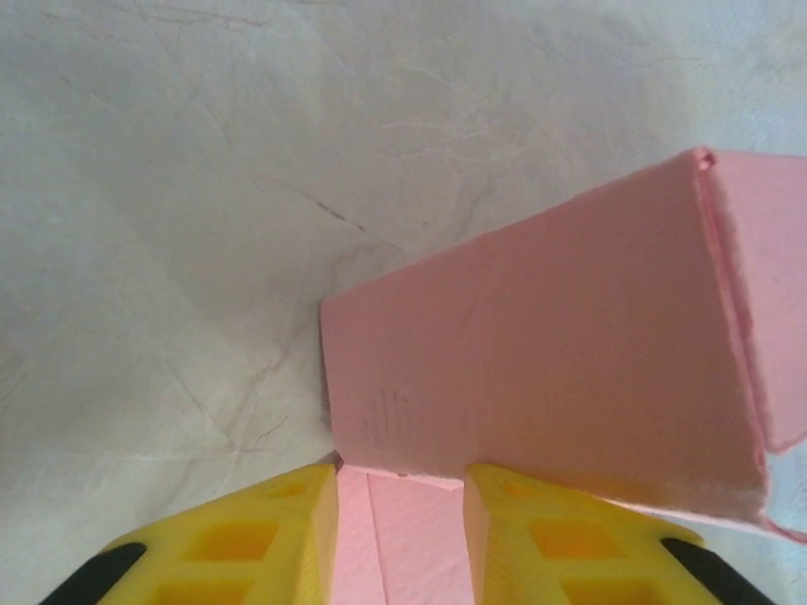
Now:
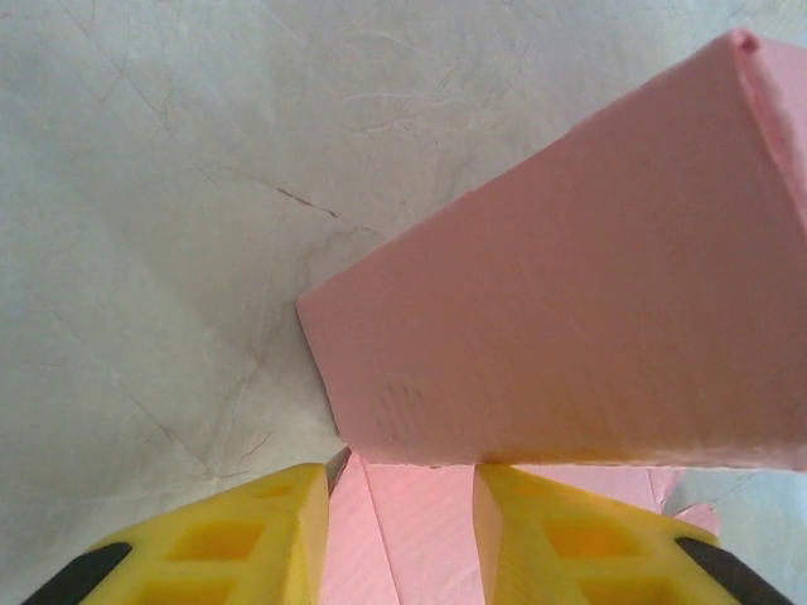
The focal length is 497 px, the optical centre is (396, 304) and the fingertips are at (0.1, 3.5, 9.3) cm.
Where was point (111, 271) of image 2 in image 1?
[169, 262]
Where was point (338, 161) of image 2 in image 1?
[371, 182]
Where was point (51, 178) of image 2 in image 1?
[129, 178]
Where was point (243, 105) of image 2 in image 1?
[294, 125]
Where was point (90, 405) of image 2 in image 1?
[139, 374]
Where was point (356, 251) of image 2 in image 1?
[378, 263]
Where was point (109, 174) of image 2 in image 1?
[176, 178]
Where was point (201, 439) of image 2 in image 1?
[227, 415]
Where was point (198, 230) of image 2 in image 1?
[244, 232]
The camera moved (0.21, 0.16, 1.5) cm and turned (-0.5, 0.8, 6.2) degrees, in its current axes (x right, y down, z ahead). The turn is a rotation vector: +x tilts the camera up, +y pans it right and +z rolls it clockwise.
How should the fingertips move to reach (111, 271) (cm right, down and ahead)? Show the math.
Same point in image 1: (169, 262)
Lens distortion: small
Corrected for the turn = (169, 262) rotated by (0.5, -0.8, -6.2) degrees = (157, 283)
Parallax in x = 157 - 111 = 46 px
Pixels from centre = 157 - 396 = -239 px
Depth = (focal length * move right - pixels from centre * move ahead) / parallax = (497 * 0.21 - (-239) * 1.5) / 46 = (104.37 - (-358.5)) / 46 = 462.87 / 46 = 10.1 cm
Right of the camera = (x - centre x) * depth / focal length = (111 - 396) * 10.1 / 497 = -5.8 cm
Down from the camera = (y - centre y) * depth / focal length = (271 - 304) * 10.1 / 497 = -0.7 cm
From the fingertips = (right, down, depth) - fingertips = (-5.8, -0.7, 10.1) - (0.1, 3.5, 9.3) = (-5.9, -4.2, 0.8) cm
Would the fingertips close on that exact spot? no
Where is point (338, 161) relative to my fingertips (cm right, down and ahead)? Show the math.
Same point in image 1: (371, 182)
Lens distortion: small
Corrected for the turn = (371, 182) rotated by (0.5, -0.8, -6.2) degrees = (351, 181)
Parallax in y = 181 - 161 = 20 px
Pixels from centre = 181 - 304 = -123 px
Depth = (focal length * move down - pixels from centre * move ahead) / parallax = (497 * 0.16 - (-123) * 1.5) / 20 = (79.52 - (-184.5)) / 20 = 264.02 / 20 = 13.2 cm
Right of the camera = (x - centre x) * depth / focal length = (338 - 396) * 13.2 / 497 = -1.5 cm
Down from the camera = (y - centre y) * depth / focal length = (161 - 304) * 13.2 / 497 = -3.8 cm
From the fingertips = (right, down, depth) - fingertips = (-1.5, -3.8, 13.2) - (0.1, 3.5, 9.3) = (-1.6, -7.3, 3.9) cm
Would the fingertips close on that exact spot? no
